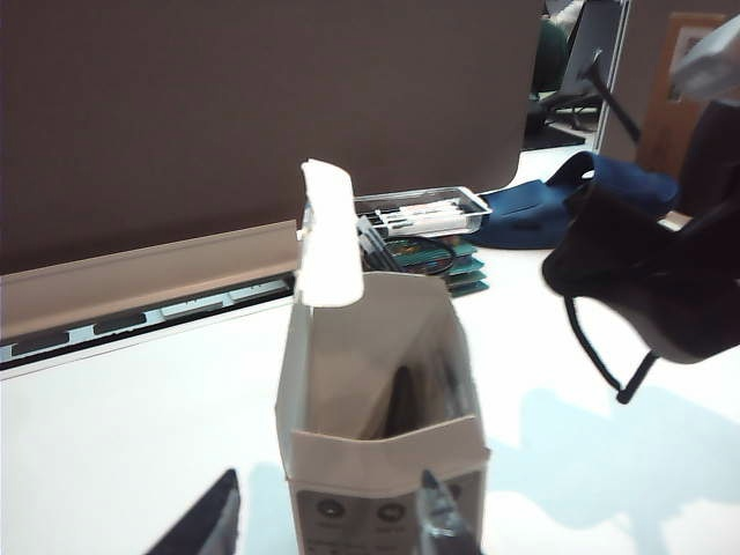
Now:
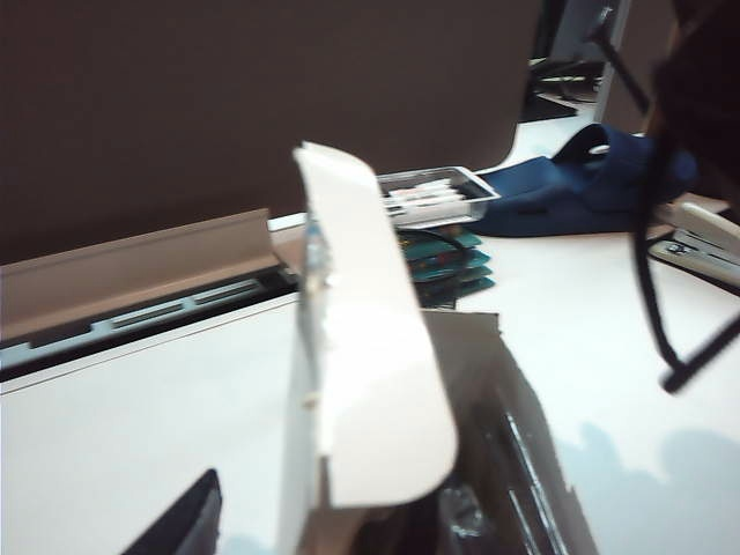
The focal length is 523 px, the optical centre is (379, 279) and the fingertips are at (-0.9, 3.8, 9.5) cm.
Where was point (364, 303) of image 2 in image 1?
[329, 238]
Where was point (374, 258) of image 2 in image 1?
[338, 220]
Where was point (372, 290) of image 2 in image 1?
[334, 234]
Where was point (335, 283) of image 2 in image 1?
[315, 229]
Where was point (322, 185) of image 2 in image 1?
[314, 184]
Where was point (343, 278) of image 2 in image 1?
[320, 226]
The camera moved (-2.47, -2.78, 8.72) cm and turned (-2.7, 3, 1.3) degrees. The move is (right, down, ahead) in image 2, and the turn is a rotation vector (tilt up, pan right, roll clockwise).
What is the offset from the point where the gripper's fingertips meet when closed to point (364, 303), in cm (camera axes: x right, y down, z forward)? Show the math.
Match in image 1: (329, 238)
Lens distortion: small
With the camera's turn undone = (329, 238) rotated by (2.7, -3, -1.3) degrees = (300, 214)
Shift in y = 214 − 303 = -89 px
Pixels from centre = 214 − 279 = -65 px
Depth = (focal length × move down − pixels from centre × move ahead) / shift = (523 × (-2.78) − (-65) × 8.72) / (-89) = (-1453.94 − (-566.8)) / (-89) = -887.14 / (-89) = 10.0 cm
Right of the camera = (x − centre x) × depth / focal length = (364 − 379) × 10.0 / 523 = -0.3 cm
Down from the camera = (y − centre y) × depth / focal length = (303 − 279) × 10.0 / 523 = 0.5 cm
Offset = (right, down, depth) − fingertips = (-0.3, 0.5, 10.0) − (-0.9, 3.8, 9.5) = (0.6, -3.3, 0.5) cm
Would the fingertips close on that exact spot? no
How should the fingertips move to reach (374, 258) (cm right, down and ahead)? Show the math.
Match in image 1: (338, 220)
Lens distortion: small
With the camera's turn undone = (338, 220) rotated by (2.7, -3, -1.3) degrees = (308, 196)
Shift in x = 308 − 374 = -66 px
Pixels from centre = 308 − 379 = -71 px
Depth = (focal length × move right − pixels from centre × move ahead) / shift = (523 × (-2.47) − (-71) × 8.72) / (-66) = (-1291.81 − (-619.12)) / (-66) = -672.69 / (-66) = 10.2 cm
Right of the camera = (x − centre x) × depth / focal length = (374 − 379) × 10.2 / 523 = -0.1 cm
Down from the camera = (y − centre y) × depth / focal length = (258 − 279) × 10.2 / 523 = -0.4 cm
Offset = (right, down, depth) − fingertips = (-0.1, -0.4, 10.2) − (-0.9, 3.8, 9.5) = (0.8, -4.2, 0.7) cm
Would the fingertips close on that exact spot? no
